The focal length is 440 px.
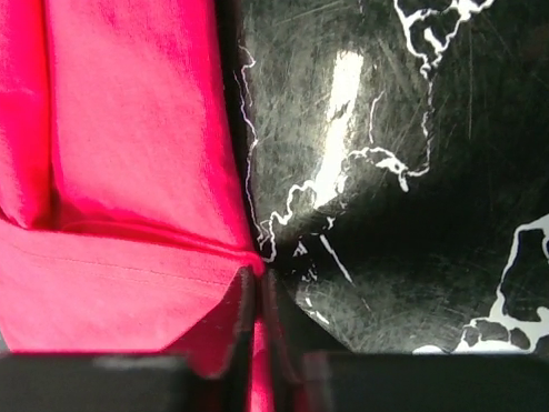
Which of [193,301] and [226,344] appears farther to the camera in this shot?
[193,301]

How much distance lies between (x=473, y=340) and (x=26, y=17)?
0.186 meters

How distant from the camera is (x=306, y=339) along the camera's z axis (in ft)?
0.278

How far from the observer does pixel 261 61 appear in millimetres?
122

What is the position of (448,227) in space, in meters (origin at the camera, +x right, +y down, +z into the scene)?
(0.045, 0.005, 0.113)

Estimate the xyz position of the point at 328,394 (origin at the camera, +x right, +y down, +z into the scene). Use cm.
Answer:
(0.4, 1.6, 3.6)

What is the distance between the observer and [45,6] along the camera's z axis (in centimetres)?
15.5

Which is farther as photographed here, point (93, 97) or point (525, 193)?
point (93, 97)

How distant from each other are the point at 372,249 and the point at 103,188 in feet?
0.353

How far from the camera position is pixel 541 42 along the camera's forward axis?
8.8 cm

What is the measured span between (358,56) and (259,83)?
0.101 ft

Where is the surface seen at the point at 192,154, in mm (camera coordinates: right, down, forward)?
(-26, -16, 141)

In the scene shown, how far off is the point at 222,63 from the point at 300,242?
60 millimetres

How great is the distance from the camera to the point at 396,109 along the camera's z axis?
0.108 meters

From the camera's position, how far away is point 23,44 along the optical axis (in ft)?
0.534

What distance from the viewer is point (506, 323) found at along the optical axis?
0.375 ft

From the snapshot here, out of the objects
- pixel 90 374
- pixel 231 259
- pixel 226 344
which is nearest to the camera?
pixel 90 374

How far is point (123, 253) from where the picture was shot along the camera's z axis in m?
0.174

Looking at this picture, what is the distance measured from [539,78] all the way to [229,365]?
8.3 centimetres

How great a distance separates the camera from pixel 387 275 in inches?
5.05

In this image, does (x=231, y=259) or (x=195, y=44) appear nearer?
(x=195, y=44)

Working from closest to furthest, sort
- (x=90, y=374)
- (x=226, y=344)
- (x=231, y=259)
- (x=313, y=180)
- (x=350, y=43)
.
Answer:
(x=90, y=374)
(x=226, y=344)
(x=350, y=43)
(x=313, y=180)
(x=231, y=259)

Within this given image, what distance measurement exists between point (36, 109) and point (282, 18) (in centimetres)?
11.7
